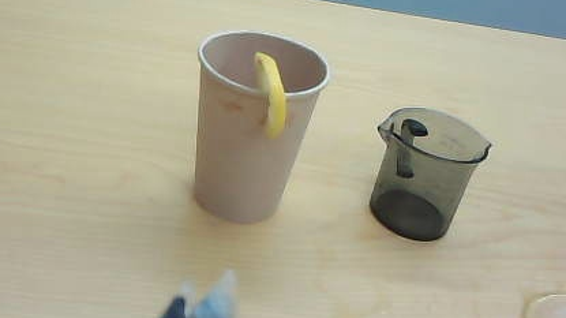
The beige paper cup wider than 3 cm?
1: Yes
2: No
1: Yes

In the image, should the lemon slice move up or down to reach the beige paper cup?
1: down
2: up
1: down

